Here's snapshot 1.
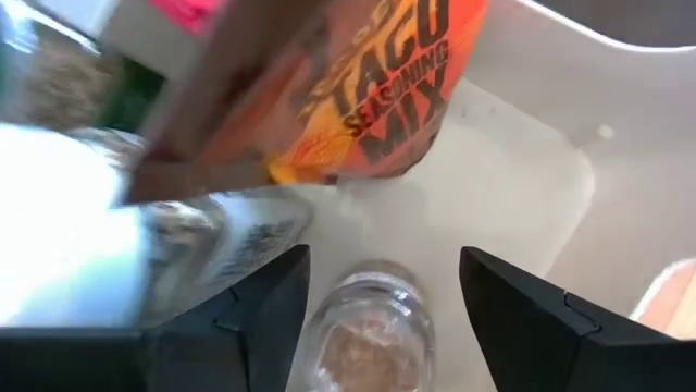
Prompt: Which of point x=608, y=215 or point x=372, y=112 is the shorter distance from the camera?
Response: Point x=372, y=112

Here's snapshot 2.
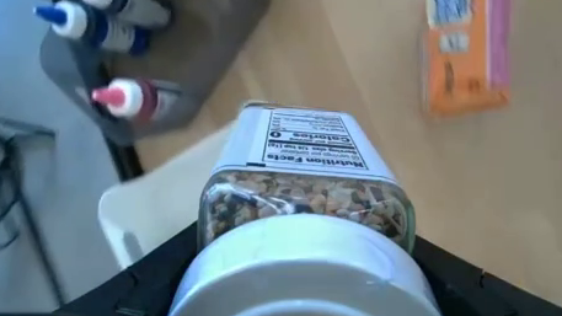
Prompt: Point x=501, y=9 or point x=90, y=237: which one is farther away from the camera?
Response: Point x=90, y=237

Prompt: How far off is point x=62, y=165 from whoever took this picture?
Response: About 154.9 centimetres

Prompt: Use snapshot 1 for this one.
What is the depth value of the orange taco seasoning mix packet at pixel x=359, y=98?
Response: About 8.1 centimetres

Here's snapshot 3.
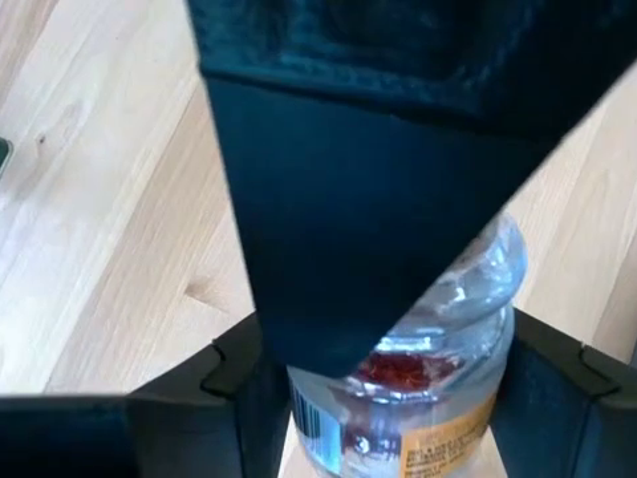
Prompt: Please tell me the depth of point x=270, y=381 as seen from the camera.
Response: About 7.6 centimetres

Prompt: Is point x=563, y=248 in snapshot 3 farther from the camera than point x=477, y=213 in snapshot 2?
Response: No

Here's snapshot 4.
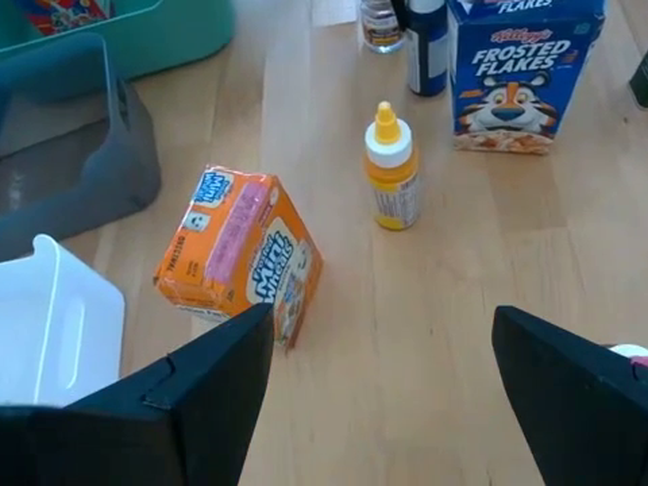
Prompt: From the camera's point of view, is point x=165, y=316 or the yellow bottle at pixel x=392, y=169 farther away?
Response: Point x=165, y=316

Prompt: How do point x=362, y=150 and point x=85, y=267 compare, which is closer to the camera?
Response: Point x=85, y=267

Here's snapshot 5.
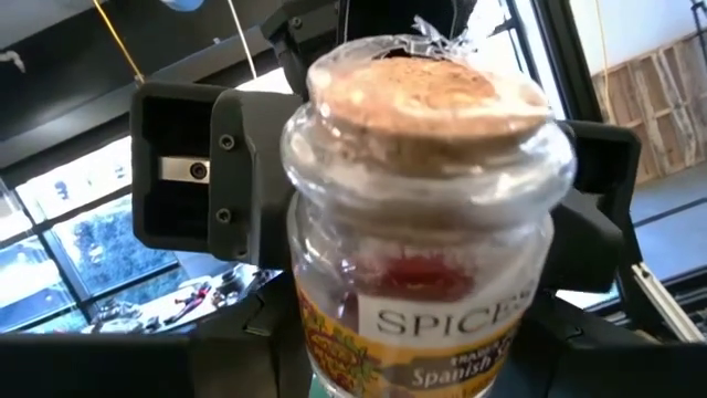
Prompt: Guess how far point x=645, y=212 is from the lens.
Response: About 283.9 centimetres

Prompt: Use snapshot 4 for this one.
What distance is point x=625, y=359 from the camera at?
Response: About 7.2 centimetres

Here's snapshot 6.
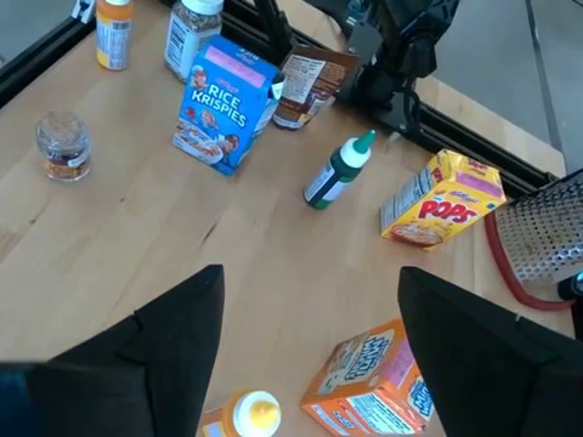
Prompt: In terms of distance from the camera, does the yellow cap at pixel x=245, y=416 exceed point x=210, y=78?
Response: No

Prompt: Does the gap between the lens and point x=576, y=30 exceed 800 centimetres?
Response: No

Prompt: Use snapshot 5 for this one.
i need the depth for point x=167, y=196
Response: About 14.1 centimetres

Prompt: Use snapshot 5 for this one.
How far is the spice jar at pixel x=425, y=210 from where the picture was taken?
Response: About 5.6 centimetres

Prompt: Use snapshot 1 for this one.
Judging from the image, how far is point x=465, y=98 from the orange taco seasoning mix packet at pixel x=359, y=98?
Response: About 8.9 centimetres

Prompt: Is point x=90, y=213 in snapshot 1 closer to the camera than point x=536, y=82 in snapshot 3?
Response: No

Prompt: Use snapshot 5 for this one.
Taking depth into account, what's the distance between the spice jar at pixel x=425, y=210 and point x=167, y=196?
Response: About 12.1 centimetres

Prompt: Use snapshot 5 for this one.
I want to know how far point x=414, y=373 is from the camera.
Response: About 6.7 centimetres

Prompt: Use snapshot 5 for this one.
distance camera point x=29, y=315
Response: About 329.2 centimetres

